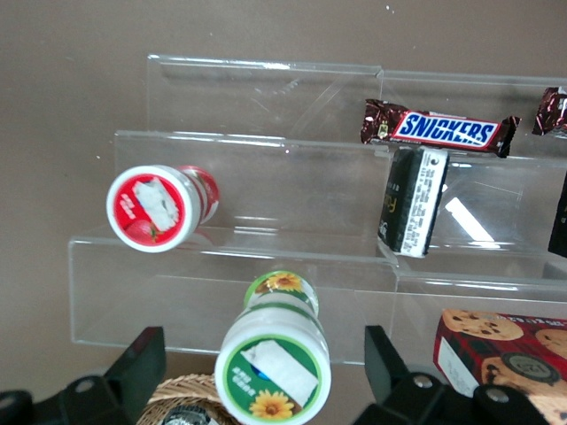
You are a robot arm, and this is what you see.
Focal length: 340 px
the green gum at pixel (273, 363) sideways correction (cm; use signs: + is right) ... 0.3
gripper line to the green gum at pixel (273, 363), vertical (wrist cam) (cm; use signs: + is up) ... -1.5
